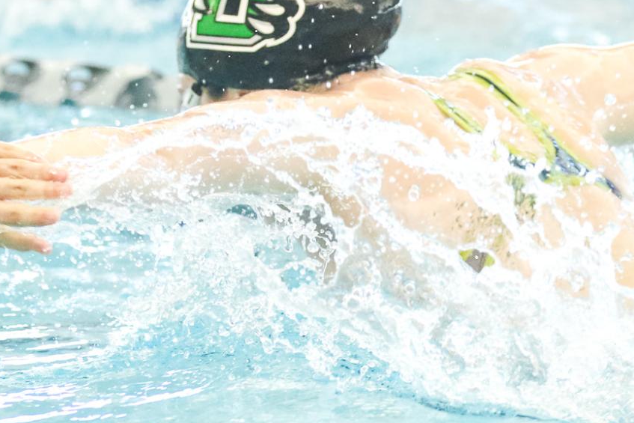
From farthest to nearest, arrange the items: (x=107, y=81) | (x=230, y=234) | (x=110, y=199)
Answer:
(x=107, y=81) > (x=230, y=234) > (x=110, y=199)

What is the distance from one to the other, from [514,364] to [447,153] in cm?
52

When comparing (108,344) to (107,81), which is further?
(107,81)

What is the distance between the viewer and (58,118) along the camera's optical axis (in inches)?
324

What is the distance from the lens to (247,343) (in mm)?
5645

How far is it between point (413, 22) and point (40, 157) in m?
4.81

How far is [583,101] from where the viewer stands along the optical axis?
5.39 metres

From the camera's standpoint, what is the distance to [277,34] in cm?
481

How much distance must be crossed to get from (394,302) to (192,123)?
0.61 m

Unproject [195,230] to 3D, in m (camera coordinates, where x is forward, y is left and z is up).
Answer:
(5.55, 0.21, -0.03)

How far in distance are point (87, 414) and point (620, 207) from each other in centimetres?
94

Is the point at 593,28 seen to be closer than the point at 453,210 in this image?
No

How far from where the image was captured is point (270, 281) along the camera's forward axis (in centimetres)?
552

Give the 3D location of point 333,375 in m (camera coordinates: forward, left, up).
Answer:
(5.44, -0.03, -0.28)

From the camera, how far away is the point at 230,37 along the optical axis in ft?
15.9

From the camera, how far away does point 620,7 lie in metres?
9.57

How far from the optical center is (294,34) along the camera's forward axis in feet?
15.8

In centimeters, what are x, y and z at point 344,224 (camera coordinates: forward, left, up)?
(488, -4, -2)

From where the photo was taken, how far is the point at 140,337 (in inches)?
228

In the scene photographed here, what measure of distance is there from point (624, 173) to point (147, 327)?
915 millimetres

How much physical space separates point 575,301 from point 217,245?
0.86 m

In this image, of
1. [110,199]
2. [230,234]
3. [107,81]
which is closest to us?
[110,199]
